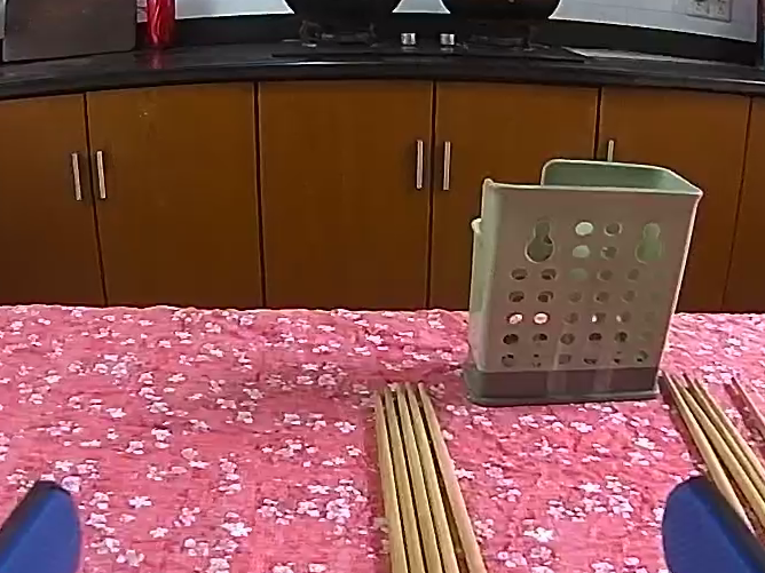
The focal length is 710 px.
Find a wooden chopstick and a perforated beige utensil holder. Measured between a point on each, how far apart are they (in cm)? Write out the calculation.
Wooden chopstick: at (444, 463), depth ≈ 37.7 cm
Perforated beige utensil holder: at (578, 256), depth ≈ 40.4 cm
Difference across the image ≈ 14.1 cm
Depth difference = 40.4 - 37.7 = 2.7 cm
Total distance = √(difference across the image² + depth difference²) = √(14.1² + 2.7²) = 14.4 cm
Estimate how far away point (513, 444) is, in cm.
40.2
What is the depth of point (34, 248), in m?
1.532
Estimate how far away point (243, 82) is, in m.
1.434
